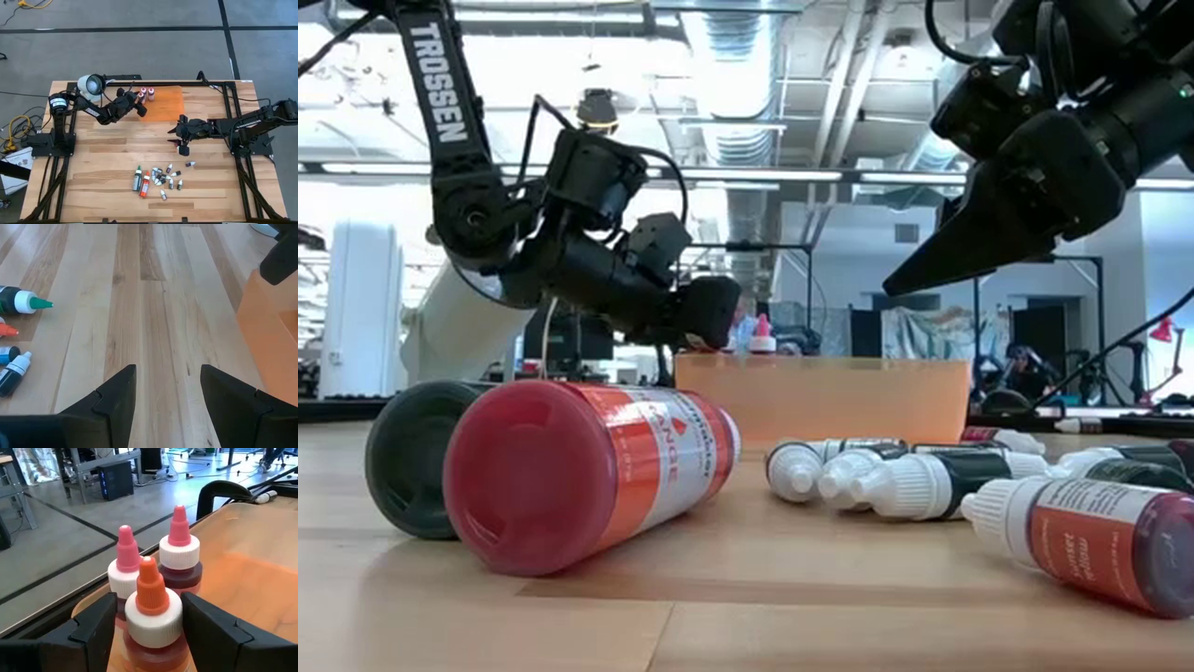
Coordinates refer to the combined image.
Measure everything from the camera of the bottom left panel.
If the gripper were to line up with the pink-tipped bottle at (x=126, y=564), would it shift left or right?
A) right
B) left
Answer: B
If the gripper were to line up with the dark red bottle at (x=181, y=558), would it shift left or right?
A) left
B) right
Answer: B
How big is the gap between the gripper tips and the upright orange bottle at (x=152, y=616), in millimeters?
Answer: 19 millimeters
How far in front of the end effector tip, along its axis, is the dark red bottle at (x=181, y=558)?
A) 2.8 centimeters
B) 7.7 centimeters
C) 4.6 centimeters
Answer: A
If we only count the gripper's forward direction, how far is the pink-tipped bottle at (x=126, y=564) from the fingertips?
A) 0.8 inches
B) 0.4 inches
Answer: B
